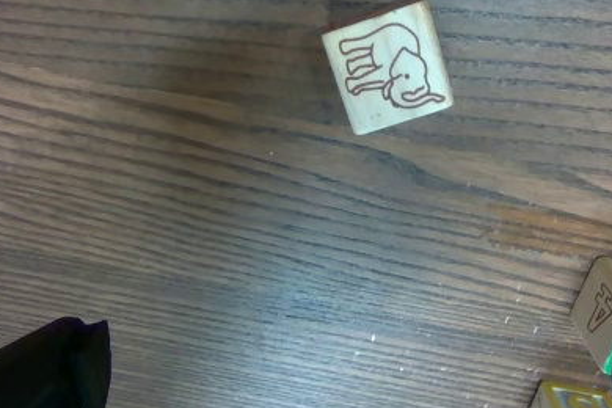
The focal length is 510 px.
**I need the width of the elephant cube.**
The true width of the elephant cube is 2.9 cm.

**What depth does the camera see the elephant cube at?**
The scene depth at the elephant cube is 13.9 cm.

